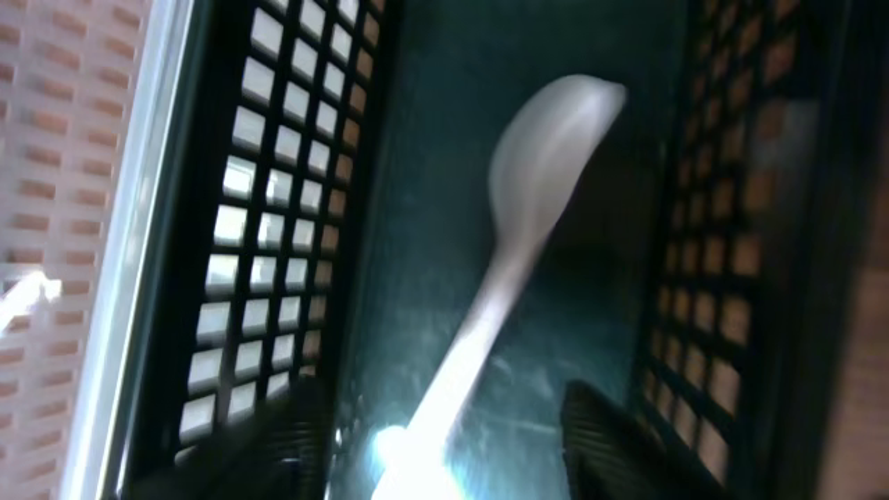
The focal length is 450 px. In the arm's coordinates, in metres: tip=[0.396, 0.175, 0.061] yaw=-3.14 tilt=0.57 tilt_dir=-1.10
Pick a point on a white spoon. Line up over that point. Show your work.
White spoon: pixel (553, 134)
Going straight down, the gripper lands at: (489, 365)
Offset right in the picture ≈ 0.022 m
Offset up in the picture ≈ 0.076 m
Picture right, in the arm's axes = (cos(yaw), sin(yaw)) = (cos(-3.14), sin(-3.14)) = (-1.000, -0.002)
Picture up, in the arm's axes = (-sin(yaw), cos(yaw)) = (0.002, -1.000)
Move = offset right · picture right + offset up · picture up = 0.022 · (-1.000, -0.002) + 0.076 · (0.002, -1.000) = (-0.022, -0.076) m
New position = tip + move = (0.396, 0.175) + (-0.022, -0.076) = (0.374, 0.099) m
Length of the move = √((-0.022)² + (-0.076)²) = 0.079 m
Lined up before moving (within 0.02 m)? 0.079 ≥ 0.02, so no
